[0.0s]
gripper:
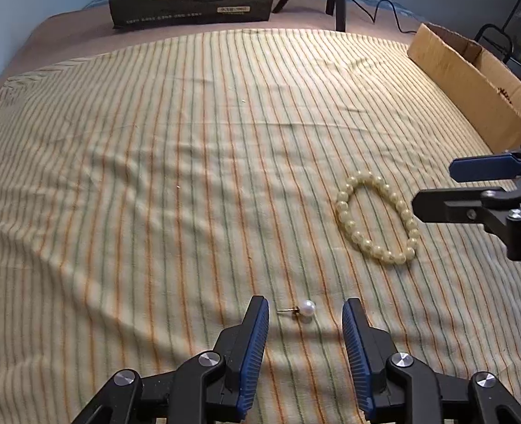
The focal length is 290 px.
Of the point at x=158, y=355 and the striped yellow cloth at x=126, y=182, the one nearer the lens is the point at x=158, y=355.
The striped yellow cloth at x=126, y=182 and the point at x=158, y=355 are 11 centimeters apart.
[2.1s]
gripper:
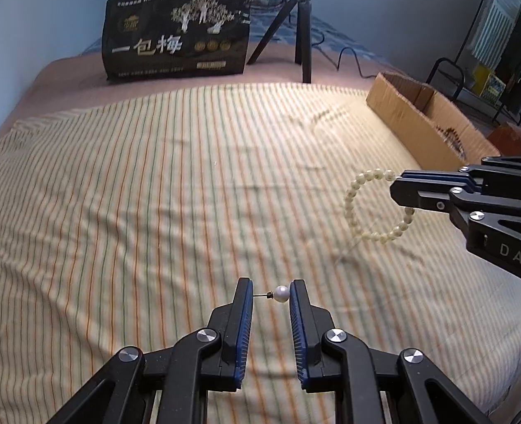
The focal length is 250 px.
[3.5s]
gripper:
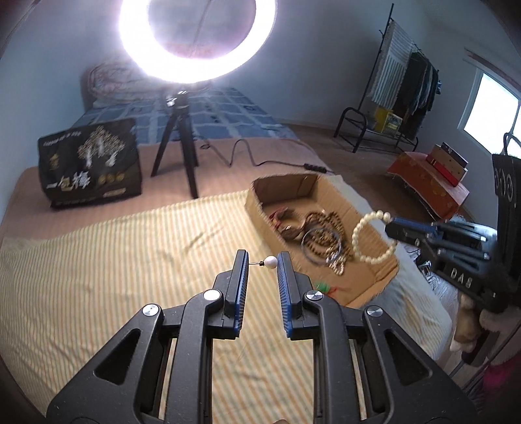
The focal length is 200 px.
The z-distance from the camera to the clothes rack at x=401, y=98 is 160 centimeters.
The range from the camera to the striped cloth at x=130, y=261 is 25 centimeters.
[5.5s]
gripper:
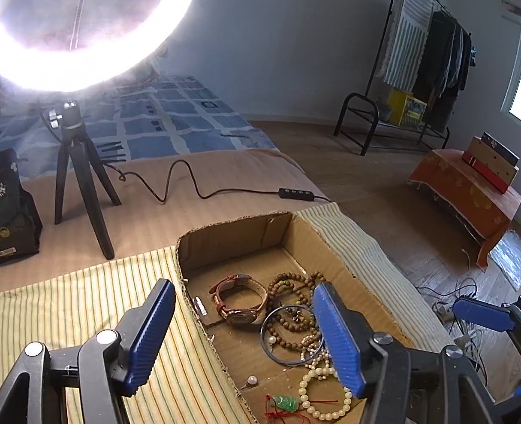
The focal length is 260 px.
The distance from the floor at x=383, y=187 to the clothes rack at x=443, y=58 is 130 centimeters.
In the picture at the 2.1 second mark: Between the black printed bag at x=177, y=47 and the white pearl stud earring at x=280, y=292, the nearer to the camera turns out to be the white pearl stud earring.
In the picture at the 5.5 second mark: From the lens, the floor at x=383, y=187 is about 143 centimeters away.
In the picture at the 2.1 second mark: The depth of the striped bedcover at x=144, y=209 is 20 centimeters.
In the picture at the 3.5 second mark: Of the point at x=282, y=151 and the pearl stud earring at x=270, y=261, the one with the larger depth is the point at x=282, y=151.
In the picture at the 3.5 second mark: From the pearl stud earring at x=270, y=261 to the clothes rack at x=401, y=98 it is 248 centimeters.
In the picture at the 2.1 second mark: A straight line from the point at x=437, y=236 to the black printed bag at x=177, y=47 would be 43 centimeters long.
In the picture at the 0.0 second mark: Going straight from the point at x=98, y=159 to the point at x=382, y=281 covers 21 centimeters.
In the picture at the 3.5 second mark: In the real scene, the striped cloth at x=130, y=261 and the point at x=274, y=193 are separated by 28 centimeters, point to point.
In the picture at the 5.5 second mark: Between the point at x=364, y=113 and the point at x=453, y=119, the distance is 141 centimeters.
